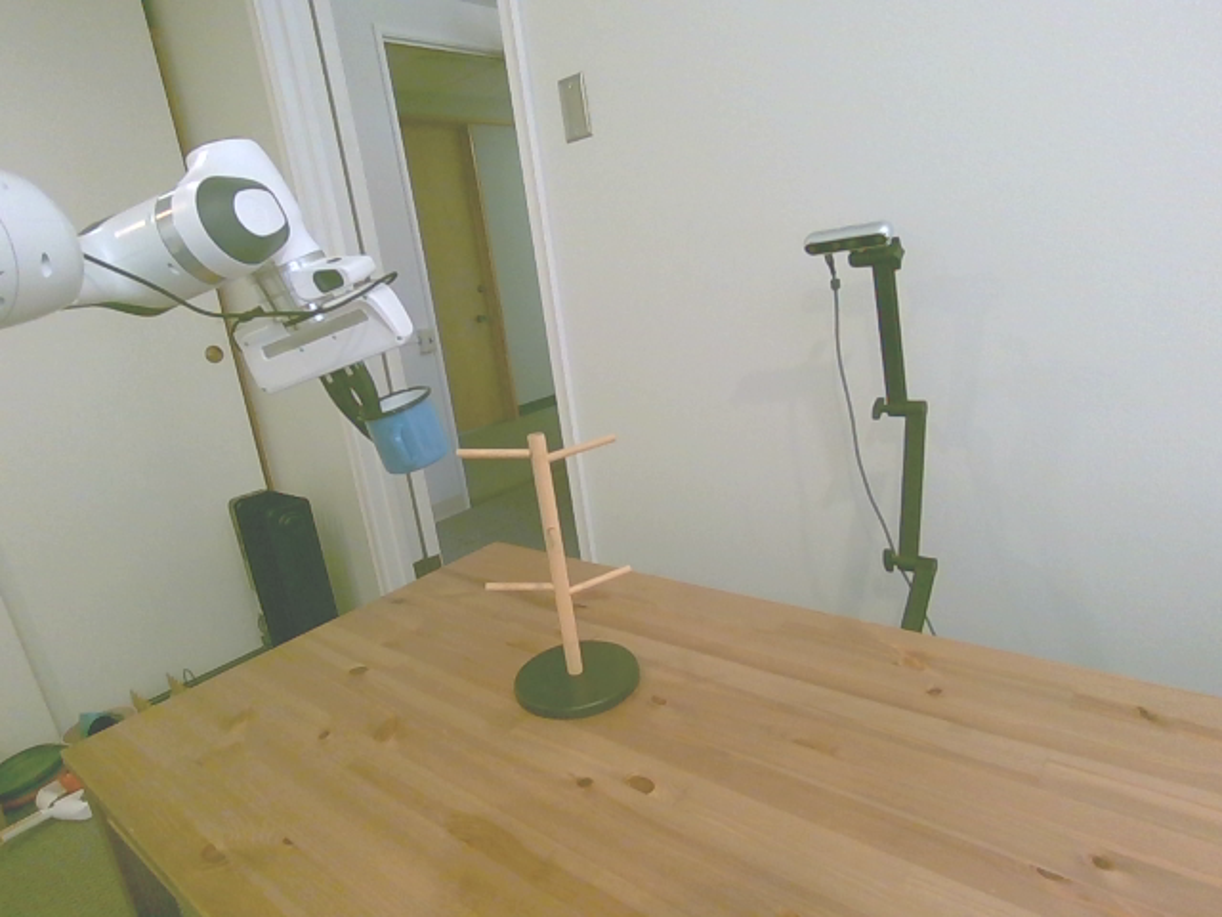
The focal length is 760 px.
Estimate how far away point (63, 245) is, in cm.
52.4
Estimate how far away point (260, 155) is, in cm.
78.3
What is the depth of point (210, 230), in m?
0.689
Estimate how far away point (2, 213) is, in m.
0.483
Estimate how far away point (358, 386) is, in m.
0.875
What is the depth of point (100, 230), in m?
0.712
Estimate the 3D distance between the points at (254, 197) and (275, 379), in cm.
22.1
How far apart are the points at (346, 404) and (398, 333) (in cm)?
11.9
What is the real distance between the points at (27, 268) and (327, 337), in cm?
35.4
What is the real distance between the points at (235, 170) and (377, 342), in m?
0.212
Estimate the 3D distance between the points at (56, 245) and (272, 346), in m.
0.346
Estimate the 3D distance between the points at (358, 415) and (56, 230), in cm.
39.6
